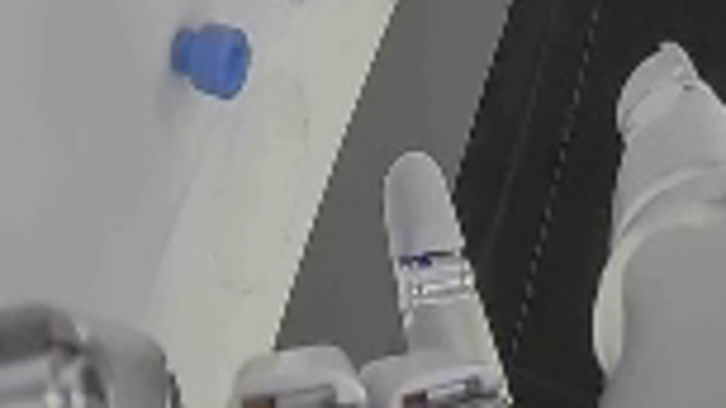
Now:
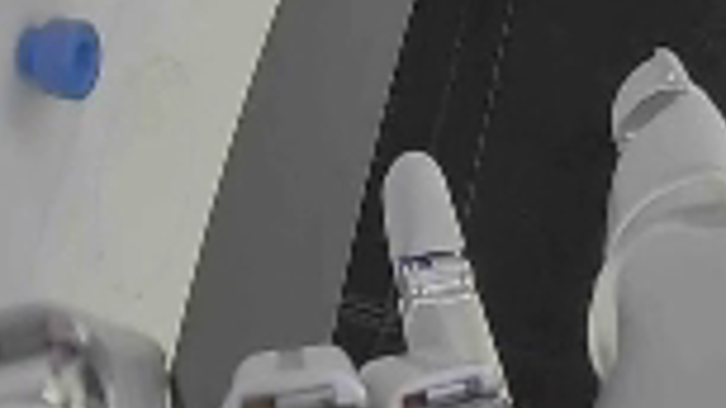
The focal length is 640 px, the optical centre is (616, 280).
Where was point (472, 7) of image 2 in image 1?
[550, 56]
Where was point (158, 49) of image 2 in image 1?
[281, 66]
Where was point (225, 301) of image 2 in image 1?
[317, 312]
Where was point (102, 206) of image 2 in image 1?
[223, 204]
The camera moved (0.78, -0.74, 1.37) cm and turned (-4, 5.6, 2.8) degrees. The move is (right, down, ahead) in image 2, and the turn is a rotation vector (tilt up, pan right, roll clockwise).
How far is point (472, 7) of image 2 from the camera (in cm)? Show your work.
In image 1: (550, 56)
Lens distortion: too large to triangulate
Depth by eye: about 92.7 cm
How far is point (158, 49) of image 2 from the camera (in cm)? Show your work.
In image 1: (281, 66)
Lens distortion: too large to triangulate
Depth by eye: about 16.4 cm
